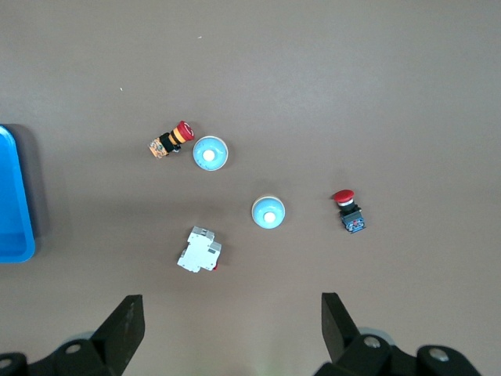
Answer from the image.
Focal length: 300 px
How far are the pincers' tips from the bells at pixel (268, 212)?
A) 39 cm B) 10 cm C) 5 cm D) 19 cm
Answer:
A)
